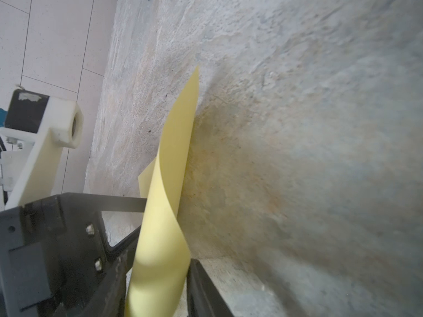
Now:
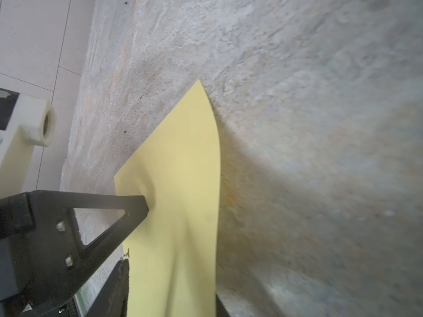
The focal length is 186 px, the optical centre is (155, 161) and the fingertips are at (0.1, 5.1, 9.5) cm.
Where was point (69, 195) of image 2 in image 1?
[97, 198]
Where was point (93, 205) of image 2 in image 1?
[121, 208]
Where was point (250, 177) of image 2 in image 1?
[298, 182]
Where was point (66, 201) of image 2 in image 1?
[95, 204]
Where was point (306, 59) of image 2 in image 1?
[375, 42]
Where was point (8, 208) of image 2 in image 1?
[41, 211]
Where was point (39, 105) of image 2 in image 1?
[68, 108]
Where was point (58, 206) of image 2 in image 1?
[87, 209]
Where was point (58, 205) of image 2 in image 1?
[87, 208]
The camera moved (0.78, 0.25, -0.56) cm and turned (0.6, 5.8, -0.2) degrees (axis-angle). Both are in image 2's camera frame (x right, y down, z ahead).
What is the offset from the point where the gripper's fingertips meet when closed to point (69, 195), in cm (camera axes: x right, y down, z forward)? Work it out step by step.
Same point in image 1: (97, 198)
Lens distortion: small
Without the rotation = (97, 198) rotated by (-0.6, -5.8, 0.2) degrees = (75, 201)
Shift in x = 75 - 69 = 6 px, too small to triangulate
Depth ≈ 13.3 cm
Right of the camera = (x - centre x) · depth / focal length = (69 - 155) · 13.3 / 186 = -6.1 cm
Down from the camera = (y - centre y) · depth / focal length = (195 - 161) · 13.3 / 186 = 2.4 cm
From the fingertips = (right, down, depth) - fingertips = (-6.1, 2.4, 13.3) - (0.1, 5.1, 9.5) = (-6.2, -2.7, 3.8) cm
Between the fingers? no
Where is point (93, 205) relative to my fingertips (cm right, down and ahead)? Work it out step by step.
Same point in image 1: (121, 208)
Lens distortion: small
Without the rotation = (121, 208) rotated by (-0.6, -5.8, 0.2) degrees = (101, 211)
Shift in x = 101 - 93 = 8 px, too small to triangulate
Depth ≈ 14.0 cm
Right of the camera ≈ -4.7 cm
Down from the camera ≈ 3.1 cm
From the fingertips = (right, down, depth) - fingertips = (-4.7, 3.1, 14.0) - (0.1, 5.1, 9.5) = (-4.8, -2.0, 4.5) cm
Between the fingers? no
